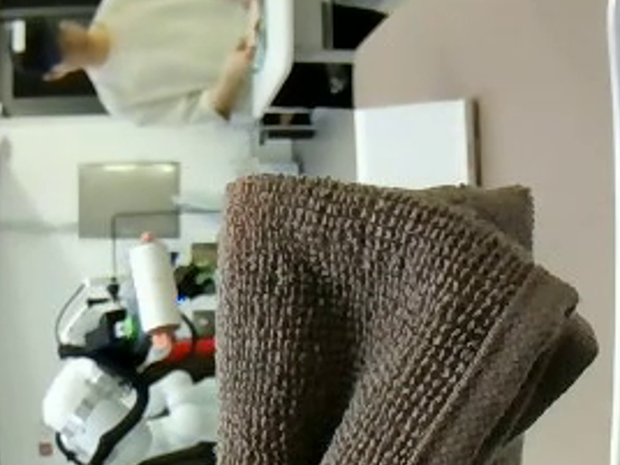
The estimated depth of the spot at [480, 288] from the camera is 0.118 metres.
In camera coordinates, the spot at [473, 241] has a depth of 0.120 metres.
From the lens, the spot at [461, 436] is about 0.117 metres away.
Measured point to point, the spot at [364, 230] and the spot at [461, 436] are 0.034 metres apart.
For the spot at [542, 343] versus the spot at [454, 160], closer to the camera is the spot at [542, 343].
Looking through the camera, the spot at [368, 207] is about 0.127 metres away.
